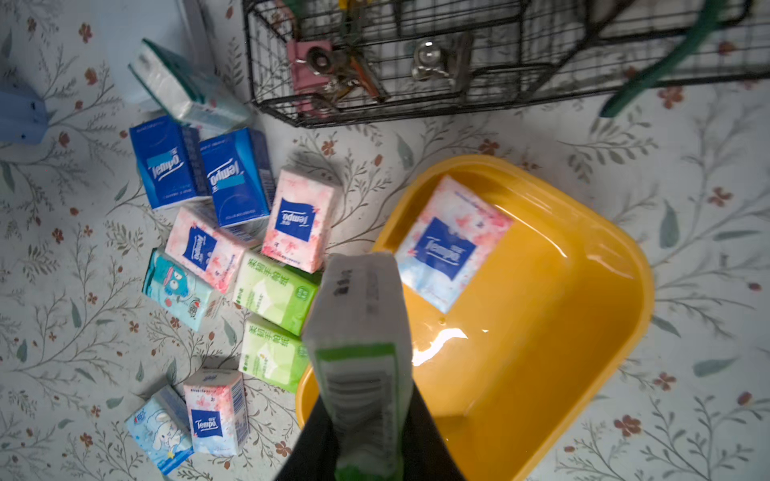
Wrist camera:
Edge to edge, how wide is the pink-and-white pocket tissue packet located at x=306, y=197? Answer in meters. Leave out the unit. 0.053
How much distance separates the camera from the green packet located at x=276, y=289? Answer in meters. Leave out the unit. 0.247
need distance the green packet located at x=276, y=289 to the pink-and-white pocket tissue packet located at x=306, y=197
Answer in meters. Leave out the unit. 0.084
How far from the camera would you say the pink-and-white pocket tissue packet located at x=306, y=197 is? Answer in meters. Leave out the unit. 0.231
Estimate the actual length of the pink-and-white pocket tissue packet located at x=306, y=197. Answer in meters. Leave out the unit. 0.074
